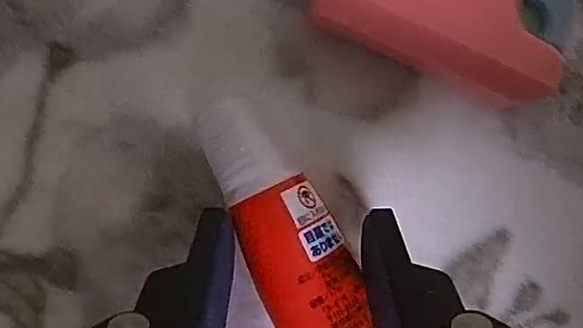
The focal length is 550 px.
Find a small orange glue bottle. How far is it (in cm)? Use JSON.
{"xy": [308, 275], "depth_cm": 11.3}
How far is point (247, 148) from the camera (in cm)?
13.1
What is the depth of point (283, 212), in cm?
11.8
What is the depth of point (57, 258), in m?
0.130
